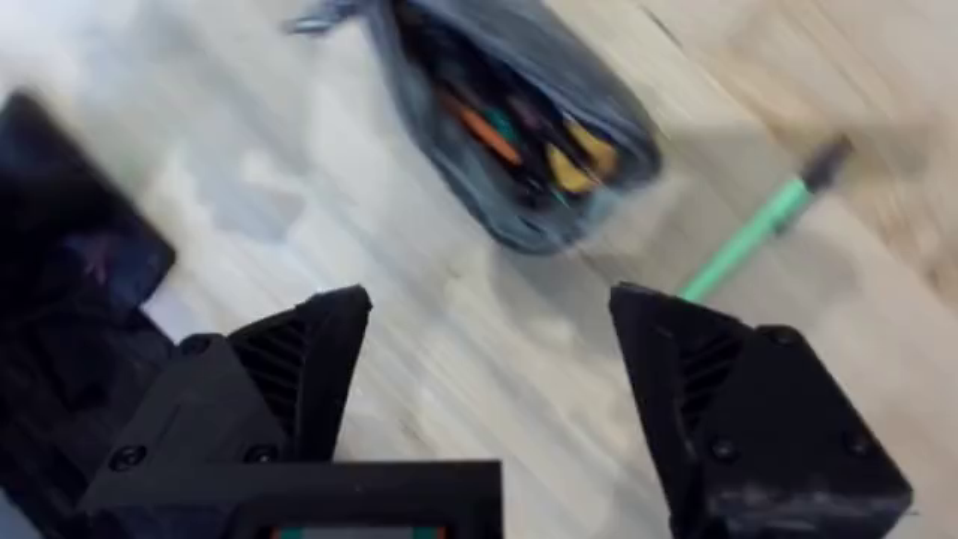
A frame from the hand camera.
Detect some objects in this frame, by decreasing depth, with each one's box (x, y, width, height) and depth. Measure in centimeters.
orange pen: [439, 91, 83, 74]; 34.3 cm
green pen: [678, 136, 175, 166]; 32.6 cm

